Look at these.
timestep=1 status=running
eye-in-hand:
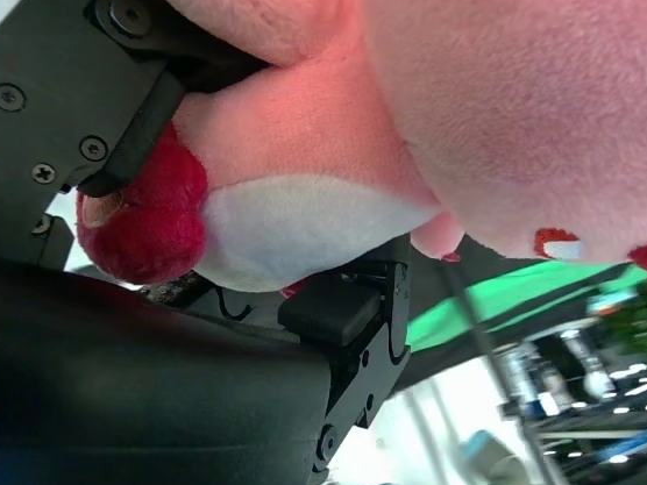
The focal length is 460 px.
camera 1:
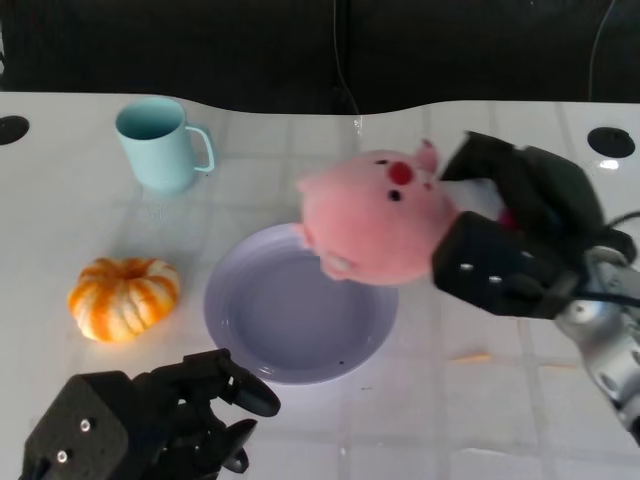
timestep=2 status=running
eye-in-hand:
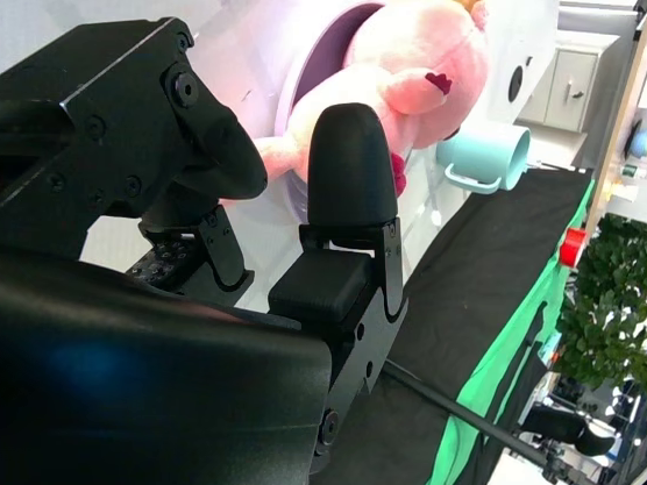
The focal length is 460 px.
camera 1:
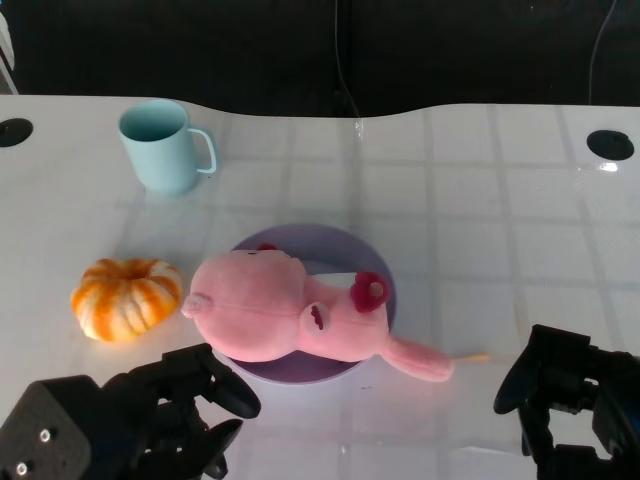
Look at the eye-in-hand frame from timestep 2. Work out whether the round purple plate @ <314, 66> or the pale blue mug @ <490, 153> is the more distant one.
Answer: The pale blue mug.
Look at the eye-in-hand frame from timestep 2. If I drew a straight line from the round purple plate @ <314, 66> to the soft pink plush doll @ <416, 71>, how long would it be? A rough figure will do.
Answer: About 10 centimetres.
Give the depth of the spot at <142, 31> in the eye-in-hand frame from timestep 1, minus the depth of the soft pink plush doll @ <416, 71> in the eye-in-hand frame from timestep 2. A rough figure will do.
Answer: -20 centimetres.
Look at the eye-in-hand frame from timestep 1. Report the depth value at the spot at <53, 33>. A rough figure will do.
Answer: About 7 centimetres.
